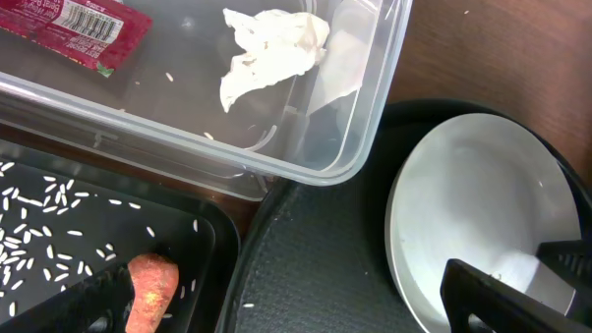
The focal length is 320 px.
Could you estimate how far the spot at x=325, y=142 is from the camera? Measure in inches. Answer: Roughly 6.4in.
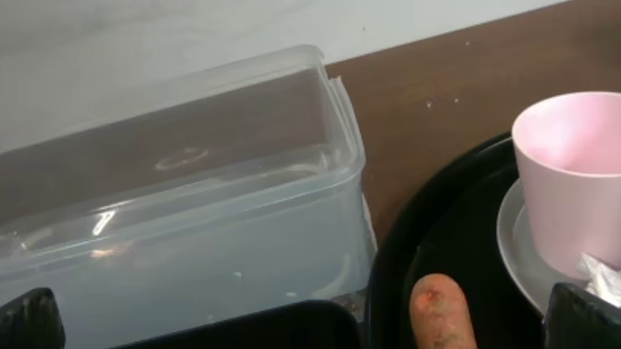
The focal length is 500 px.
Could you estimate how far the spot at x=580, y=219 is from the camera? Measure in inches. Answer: Roughly 9.8in.
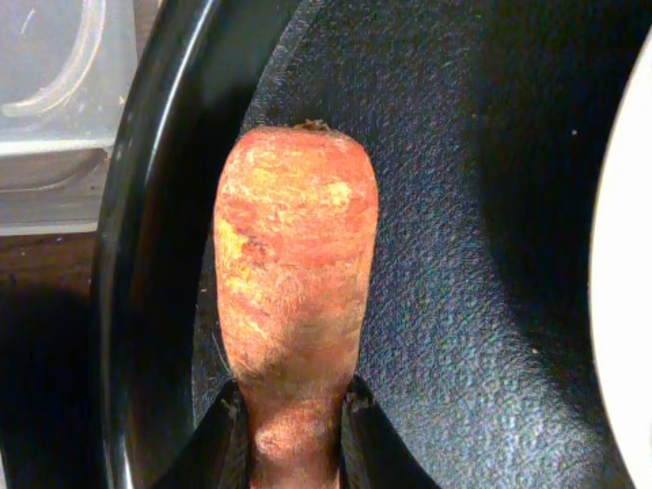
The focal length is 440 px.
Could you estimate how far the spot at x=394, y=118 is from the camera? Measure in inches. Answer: Roughly 3.8in.
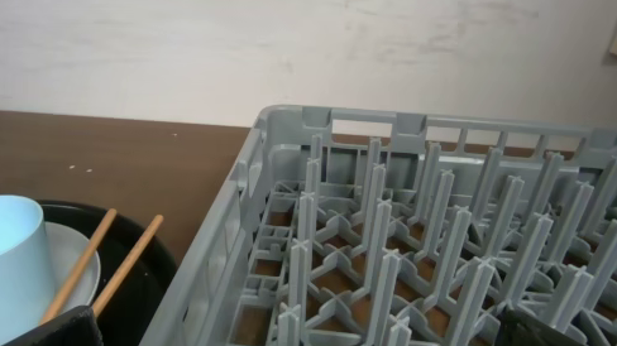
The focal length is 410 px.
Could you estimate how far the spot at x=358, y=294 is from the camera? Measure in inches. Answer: Roughly 12.4in.
